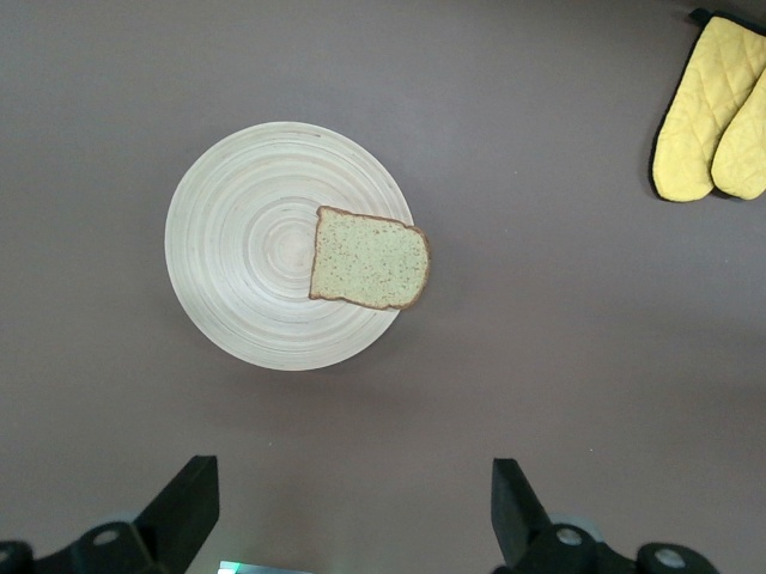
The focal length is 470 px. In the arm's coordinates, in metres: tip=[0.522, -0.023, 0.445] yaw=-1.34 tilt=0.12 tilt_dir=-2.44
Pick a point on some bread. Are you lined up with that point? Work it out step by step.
Bread: at (371, 260)
Going straight down, the gripper lands at: (358, 277)
Error right in the picture ≈ 0.016 m
Error up in the picture ≈ 0.021 m
Picture right, in the arm's axes = (cos(yaw), sin(yaw)) = (cos(-1.34), sin(-1.34)) = (0.229, -0.973)
Picture up, in the arm's axes = (-sin(yaw), cos(yaw)) = (0.973, 0.229)
Move = error right · picture right + error up · picture up = 0.016 · (0.229, -0.973) + 0.021 · (0.973, 0.229) = (0.024, -0.011) m
New position = tip + move = (0.522, -0.023) + (0.024, -0.011) = (0.546, -0.034) m
Distance to move = √(0.024² + (-0.011)²) = 0.026 m
Lined up (within 0.02 m)? 0.026 ≥ 0.02, so no
